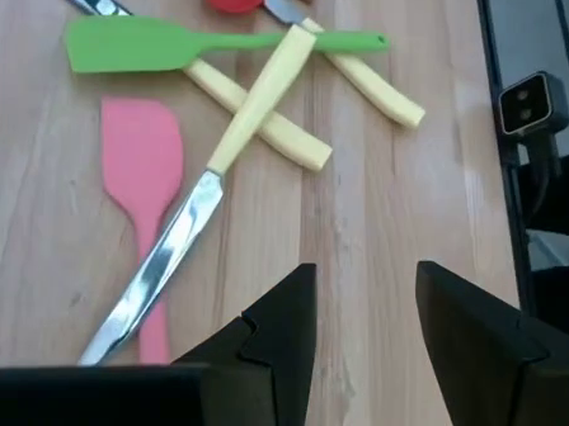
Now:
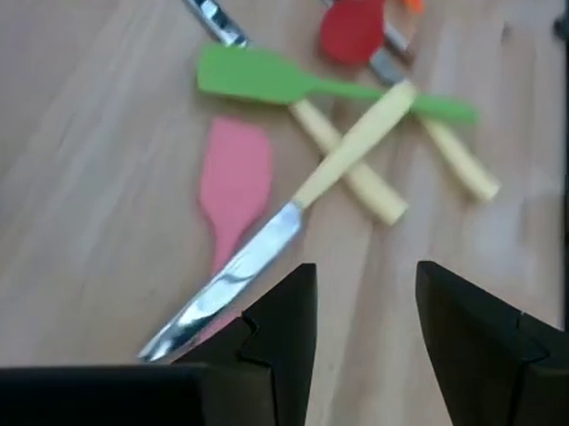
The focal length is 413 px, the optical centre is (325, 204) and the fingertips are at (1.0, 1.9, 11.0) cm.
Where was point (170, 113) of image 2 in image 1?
[50, 102]
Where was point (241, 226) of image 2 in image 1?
[160, 207]
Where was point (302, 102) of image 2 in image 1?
[198, 63]
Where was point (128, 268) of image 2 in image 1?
[44, 278]
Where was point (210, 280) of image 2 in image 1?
[138, 271]
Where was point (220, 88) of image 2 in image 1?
[98, 67]
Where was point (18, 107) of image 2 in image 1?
out of view
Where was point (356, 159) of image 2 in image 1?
[267, 112]
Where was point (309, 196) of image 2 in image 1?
[225, 160]
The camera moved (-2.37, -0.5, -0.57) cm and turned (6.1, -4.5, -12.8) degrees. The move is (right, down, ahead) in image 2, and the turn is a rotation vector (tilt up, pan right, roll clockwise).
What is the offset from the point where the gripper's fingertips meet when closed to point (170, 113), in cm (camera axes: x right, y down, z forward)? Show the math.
Same point in image 1: (50, 102)
Lens distortion: small
With the camera's turn undone = (50, 102) rotated by (-6.1, 4.5, 12.8) degrees = (123, 100)
Parallax in x = 123 − 170 = -47 px
Pixels from centre = 123 − 325 = -202 px
Depth = (focal length × move right − pixels from centre × move ahead) ÷ parallax = (413 × (-2.37) − (-202) × (-0.57)) ÷ (-47) = (-978.81 − 115.14) ÷ (-47) = -1093.95 ÷ (-47) = 23.3 cm
Right of the camera = (x − centre x) × depth ÷ focal length = (170 − 325) × 23.3 ÷ 413 = -8.7 cm
Down from the camera = (y − centre y) × depth ÷ focal length = (113 − 204) × 23.3 ÷ 413 = -5.1 cm
Offset = (right, down, depth) − fingertips = (-8.7, -5.1, 23.3) − (1.0, 1.9, 11.0) = (-9.7, -7.0, 12.3) cm
Between the fingers? no
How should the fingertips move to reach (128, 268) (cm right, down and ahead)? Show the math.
Same point in image 1: (44, 278)
Lens distortion: small
With the camera's turn undone = (44, 278) rotated by (-6.1, 4.5, 12.8) degrees = (71, 260)
Parallax in x = 71 − 128 = -57 px
Pixels from centre = 71 − 325 = -254 px
Depth = (focal length × move right − pixels from centre × move ahead) ÷ parallax = (413 × (-2.37) − (-254) × (-0.57)) ÷ (-57) = (-978.81 − 144.78) ÷ (-57) = -1123.59 ÷ (-57) = 19.7 cm
Right of the camera = (x − centre x) × depth ÷ focal length = (128 − 325) × 19.7 ÷ 413 = -9.4 cm
Down from the camera = (y − centre y) × depth ÷ focal length = (268 − 204) × 19.7 ÷ 413 = 3.1 cm
Offset = (right, down, depth) − fingertips = (-9.4, 3.1, 19.7) − (1.0, 1.9, 11.0) = (-10.4, 1.2, 8.7) cm
Between the fingers? no
